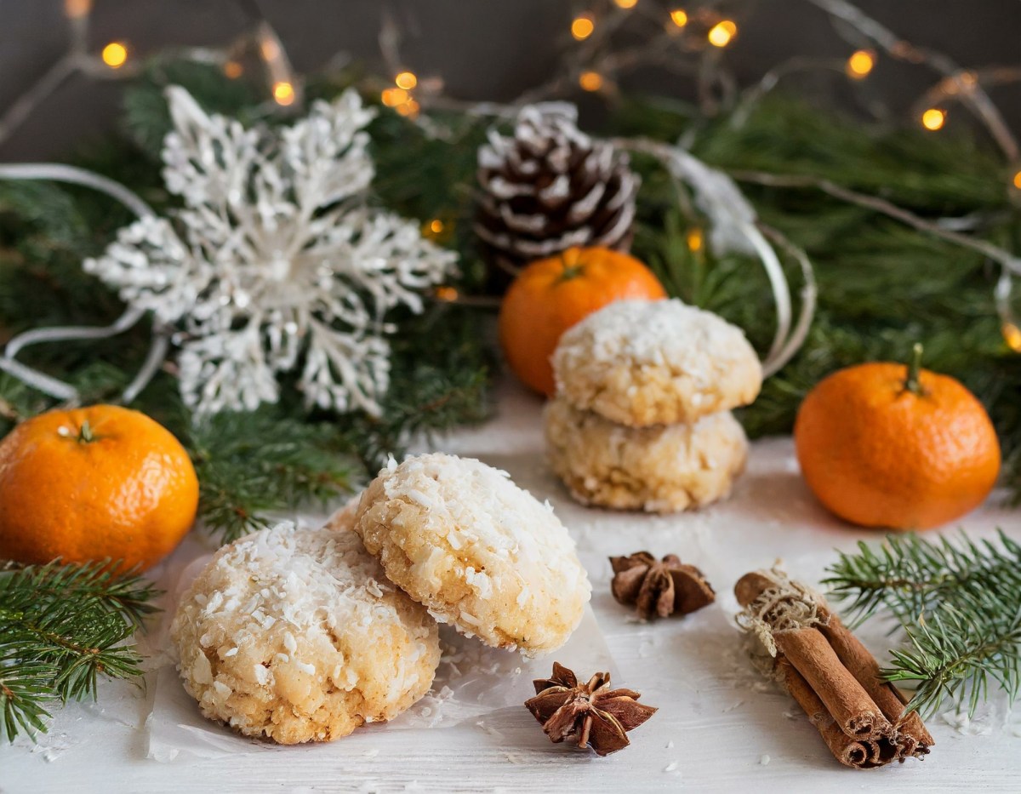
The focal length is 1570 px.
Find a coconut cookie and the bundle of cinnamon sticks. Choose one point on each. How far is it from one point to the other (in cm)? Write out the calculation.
Coconut cookie: pixel (301, 638), depth ≈ 38.6 cm
Bundle of cinnamon sticks: pixel (830, 674), depth ≈ 39.9 cm
Difference across the image ≈ 13.3 cm
Depth difference = 39.9 - 38.6 = 1.3 cm
Total distance = √(difference across the image² + depth difference²) = √(13.3² + 1.3²) = 13.4 cm
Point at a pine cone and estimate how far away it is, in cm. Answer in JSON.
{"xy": [550, 192], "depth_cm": 55.8}
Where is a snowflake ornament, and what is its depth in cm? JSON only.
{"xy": [275, 259], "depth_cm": 51.4}
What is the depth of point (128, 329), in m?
0.56
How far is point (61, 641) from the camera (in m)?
0.40
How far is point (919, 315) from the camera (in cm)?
56.6
